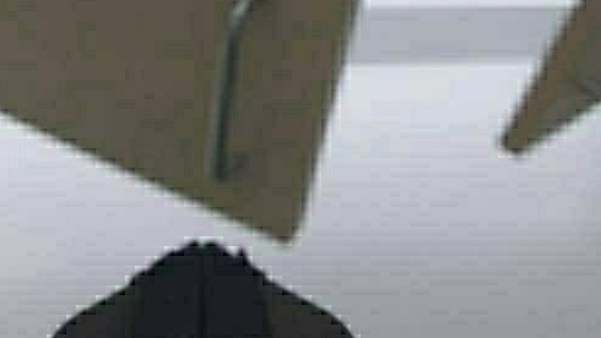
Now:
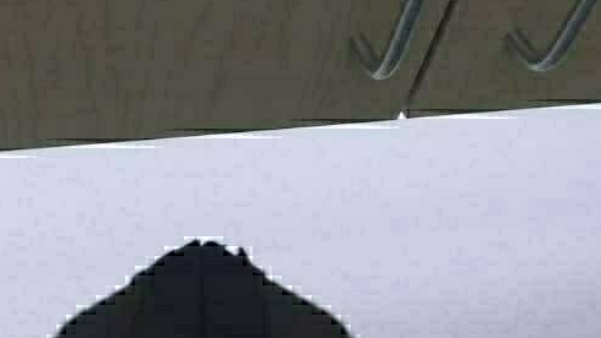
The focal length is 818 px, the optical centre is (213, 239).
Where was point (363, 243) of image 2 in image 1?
[355, 161]
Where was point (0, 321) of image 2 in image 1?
[85, 191]
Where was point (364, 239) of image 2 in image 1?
[356, 159]
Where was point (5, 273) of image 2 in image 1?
[90, 163]
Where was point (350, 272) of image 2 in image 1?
[342, 178]
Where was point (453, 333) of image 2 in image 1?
[417, 221]
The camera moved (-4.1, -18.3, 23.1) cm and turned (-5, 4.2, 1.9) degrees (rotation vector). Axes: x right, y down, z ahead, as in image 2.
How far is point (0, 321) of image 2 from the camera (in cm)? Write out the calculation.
Same point in image 1: (85, 191)
Lens distortion: small
With the camera's turn undone = (85, 191) rotated by (5, -4.2, -1.9) degrees = (19, 123)
Disparity in y = 123 − 321 = -198 px
Pixels from centre = 123 − 239 = -116 px
Depth = (focal length × move down − pixels from centre × move ahead) ÷ disparity = (818 × (-18.3) − (-116) × 23.1) ÷ (-198) = (-14969.4 − (-2679.6)) ÷ (-198) = -12289.8 ÷ (-198) = 62.1 cm
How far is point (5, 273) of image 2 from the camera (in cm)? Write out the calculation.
Same point in image 1: (90, 163)
Lens distortion: small
With the camera's turn undone = (90, 163) rotated by (5, -4.2, -1.9) degrees = (22, 94)
Disparity in y = 94 − 273 = -179 px
Pixels from centre = 94 − 239 = -145 px
Depth = (focal length × move down − pixels from centre × move ahead) ÷ disparity = (818 × (-18.3) − (-145) × 23.1) ÷ (-179) = (-14969.4 − (-3349.5)) ÷ (-179) = -11619.9 ÷ (-179) = 64.9 cm
